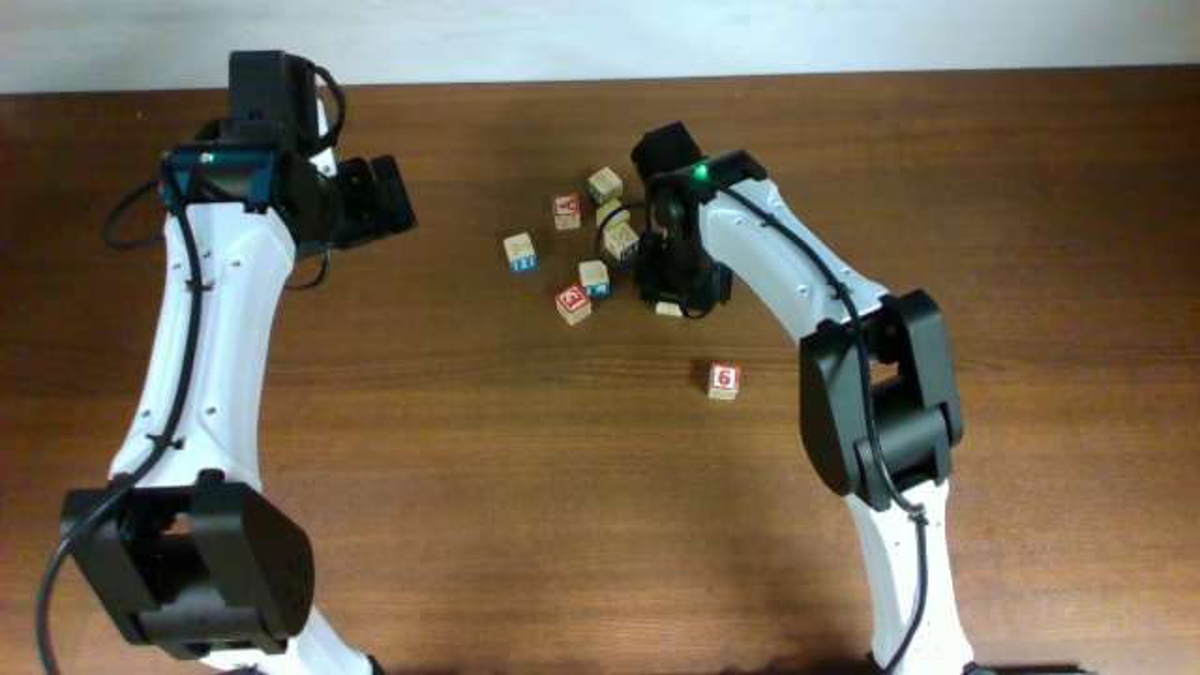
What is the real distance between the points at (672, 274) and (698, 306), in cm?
6.0
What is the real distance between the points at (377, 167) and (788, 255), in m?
0.360
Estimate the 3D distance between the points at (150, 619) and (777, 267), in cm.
45.2
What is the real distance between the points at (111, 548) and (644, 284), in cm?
55.4
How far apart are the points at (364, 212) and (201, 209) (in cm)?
20.6
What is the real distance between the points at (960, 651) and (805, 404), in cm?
25.0
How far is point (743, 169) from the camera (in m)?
0.705
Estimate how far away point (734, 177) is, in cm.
69.9
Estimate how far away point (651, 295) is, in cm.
88.4
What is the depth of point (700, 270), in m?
0.826
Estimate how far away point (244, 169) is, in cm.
52.7
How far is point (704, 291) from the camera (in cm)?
87.5
